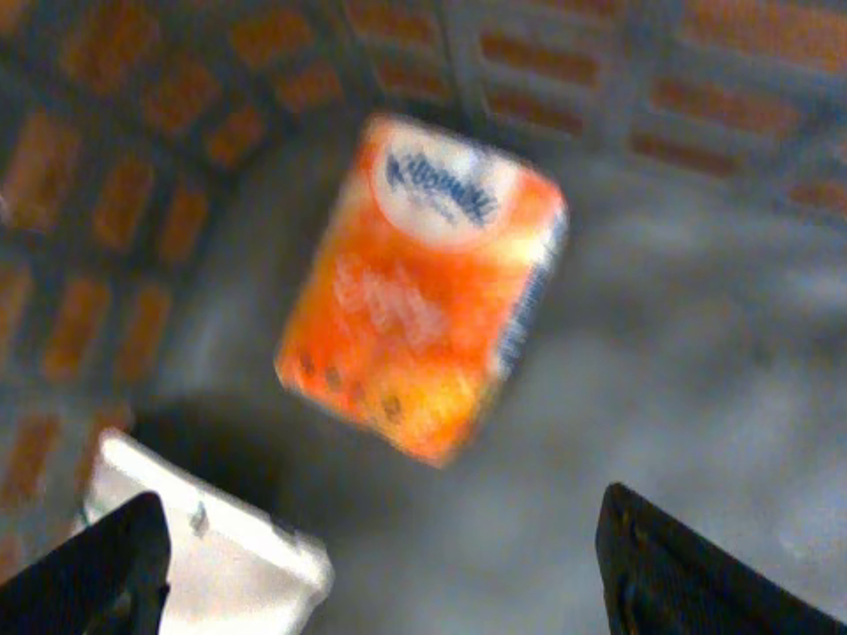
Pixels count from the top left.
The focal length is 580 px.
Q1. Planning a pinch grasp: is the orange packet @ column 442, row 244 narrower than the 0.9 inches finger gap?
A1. Nope

